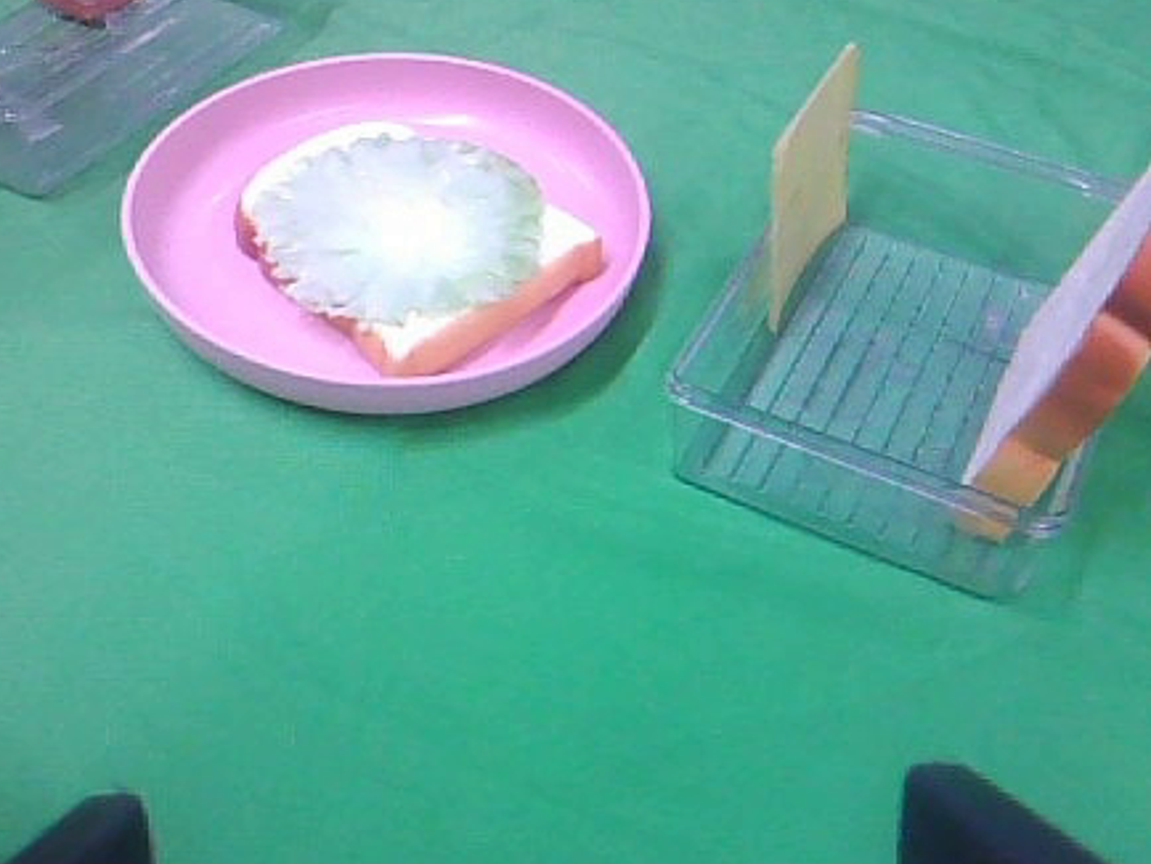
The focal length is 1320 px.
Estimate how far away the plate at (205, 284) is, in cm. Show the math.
Actual span ~ 20.1 cm
Opposite edges: (123, 233), (648, 233)
Span in the image = 648 - 123 = 525 px
Depth = focal length * actual span / span in the image = 1320 * 20.1 / 525 = 50.5 cm
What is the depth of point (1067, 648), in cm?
42.8
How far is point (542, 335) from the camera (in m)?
0.51
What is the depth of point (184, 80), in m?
0.62
